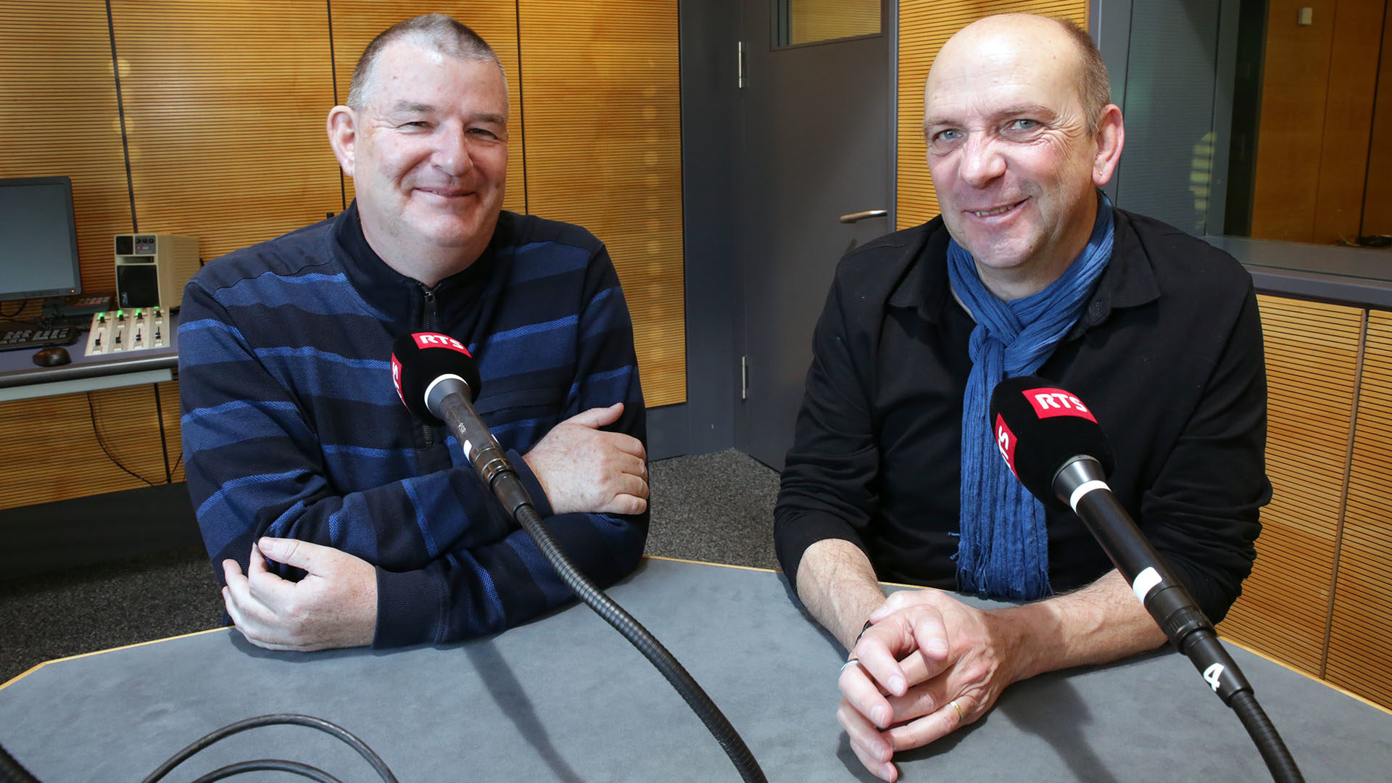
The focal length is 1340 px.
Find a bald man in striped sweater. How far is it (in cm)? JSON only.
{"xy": [336, 411], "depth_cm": 120.0}
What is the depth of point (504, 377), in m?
1.246
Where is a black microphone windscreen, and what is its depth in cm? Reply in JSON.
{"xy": [1044, 432], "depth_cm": 77.1}
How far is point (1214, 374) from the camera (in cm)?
111.8
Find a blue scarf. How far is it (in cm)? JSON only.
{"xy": [995, 359], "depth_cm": 116.2}
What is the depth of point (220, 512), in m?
1.081
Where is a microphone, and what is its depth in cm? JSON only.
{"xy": [450, 403], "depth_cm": 88.1}
